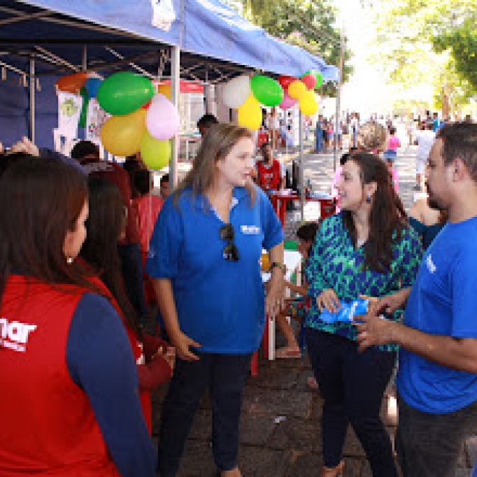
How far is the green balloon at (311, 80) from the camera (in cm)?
766.2
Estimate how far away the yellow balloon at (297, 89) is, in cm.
739.5
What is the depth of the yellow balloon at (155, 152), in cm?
423.4
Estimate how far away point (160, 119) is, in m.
3.895
